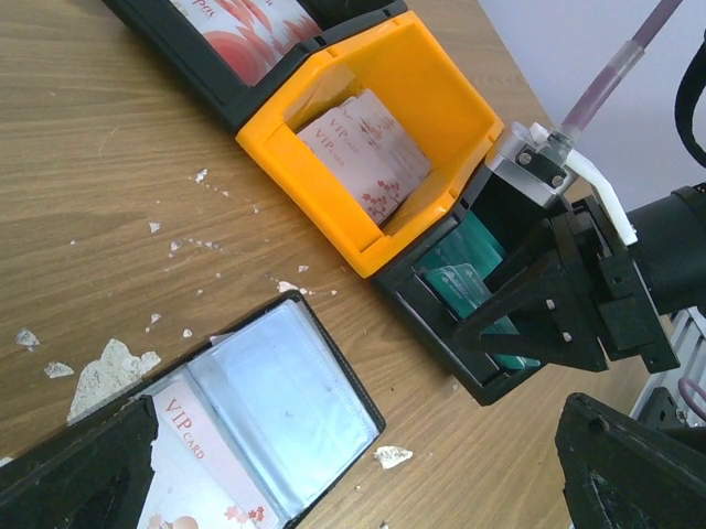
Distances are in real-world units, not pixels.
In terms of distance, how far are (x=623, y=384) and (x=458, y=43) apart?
44.7 cm

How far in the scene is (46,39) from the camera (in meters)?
0.246

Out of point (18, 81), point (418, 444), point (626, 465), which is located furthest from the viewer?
point (418, 444)

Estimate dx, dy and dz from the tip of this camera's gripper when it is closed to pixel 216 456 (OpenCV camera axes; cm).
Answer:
(-6.5, 5.6, 11.1)

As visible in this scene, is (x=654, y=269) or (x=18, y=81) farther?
(x=18, y=81)

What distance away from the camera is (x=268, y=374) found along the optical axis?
0.234 m

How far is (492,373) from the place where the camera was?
284mm

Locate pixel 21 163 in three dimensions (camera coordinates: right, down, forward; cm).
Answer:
(-16.6, -5.3, 21.5)

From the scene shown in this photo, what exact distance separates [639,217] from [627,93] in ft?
1.594

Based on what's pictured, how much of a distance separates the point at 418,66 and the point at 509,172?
0.171m

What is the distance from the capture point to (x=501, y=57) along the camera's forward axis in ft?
1.982

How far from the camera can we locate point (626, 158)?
0.609 m

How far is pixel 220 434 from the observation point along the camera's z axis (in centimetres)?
21.1

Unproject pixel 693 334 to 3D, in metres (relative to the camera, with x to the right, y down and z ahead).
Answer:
(0.489, 0.094, 0.612)

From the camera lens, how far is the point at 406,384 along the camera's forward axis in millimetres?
298

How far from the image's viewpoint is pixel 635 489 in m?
0.069

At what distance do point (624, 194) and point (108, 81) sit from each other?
0.655m

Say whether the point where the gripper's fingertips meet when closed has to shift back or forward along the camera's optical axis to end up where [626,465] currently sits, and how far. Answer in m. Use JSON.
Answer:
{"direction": "back", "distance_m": 0.025}

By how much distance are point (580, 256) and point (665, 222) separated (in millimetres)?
40

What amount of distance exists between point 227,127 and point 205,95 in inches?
0.86

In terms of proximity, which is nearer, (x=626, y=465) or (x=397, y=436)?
(x=626, y=465)

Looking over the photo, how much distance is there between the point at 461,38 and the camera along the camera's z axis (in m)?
0.555

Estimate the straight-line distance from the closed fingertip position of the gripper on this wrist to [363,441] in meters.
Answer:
0.167

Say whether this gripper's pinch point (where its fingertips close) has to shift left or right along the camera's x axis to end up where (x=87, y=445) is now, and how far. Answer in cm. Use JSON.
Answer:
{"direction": "left", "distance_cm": 4.6}

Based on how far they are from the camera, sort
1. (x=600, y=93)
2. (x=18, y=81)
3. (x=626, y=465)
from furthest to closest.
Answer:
(x=18, y=81) > (x=600, y=93) > (x=626, y=465)

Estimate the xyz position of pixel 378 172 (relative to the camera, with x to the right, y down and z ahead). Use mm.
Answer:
(21, -74, 332)

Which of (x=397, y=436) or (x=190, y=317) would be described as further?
(x=397, y=436)
